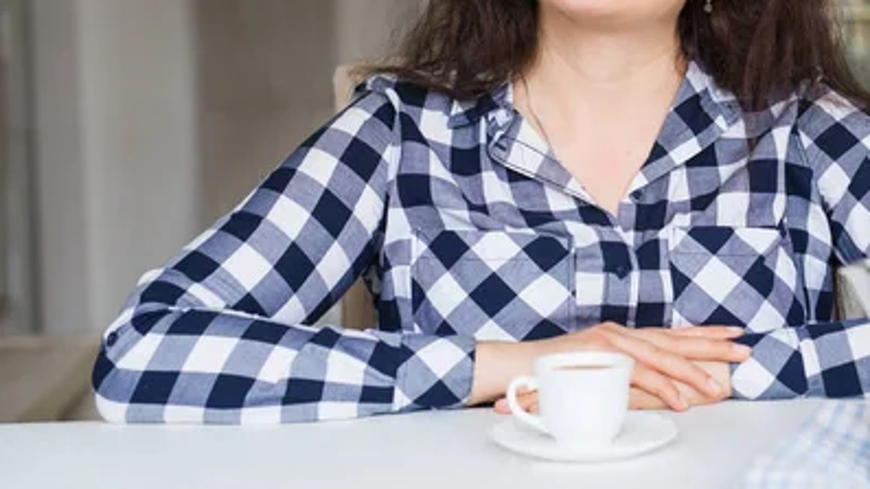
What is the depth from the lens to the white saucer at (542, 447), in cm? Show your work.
Edge pixels: (491, 440), (679, 432)
Physical size across the view ~ 12.6 cm
Size in pixels = sqrt((679 - 491)**2 + (440 - 432)**2) = 188 px
Focal length ~ 1740 px
Distance = focal length * physical size / size in pixels = 1740 * 12.6 / 188 = 116.6 cm
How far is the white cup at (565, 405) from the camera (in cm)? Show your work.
Edge pixels: (506, 397), (629, 397)
Physical size across the view ~ 8.0 cm
Size in pixels = 629 - 506 = 123 px
Distance = focal length * physical size / size in pixels = 1740 * 8.0 / 123 = 113.2 cm
